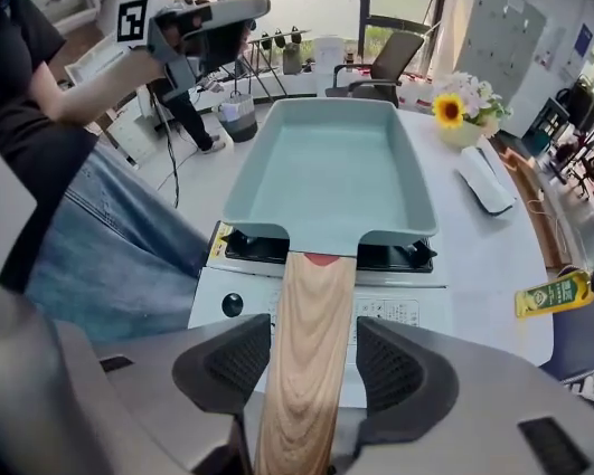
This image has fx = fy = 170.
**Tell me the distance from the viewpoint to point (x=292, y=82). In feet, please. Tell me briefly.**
Estimated at 5.8 ft.

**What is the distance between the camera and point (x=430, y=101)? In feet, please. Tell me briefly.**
That's 4.4 ft.

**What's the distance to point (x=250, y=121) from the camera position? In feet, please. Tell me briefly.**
I'd say 5.6 ft.

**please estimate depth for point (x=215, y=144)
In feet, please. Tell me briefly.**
The depth is 6.0 ft.

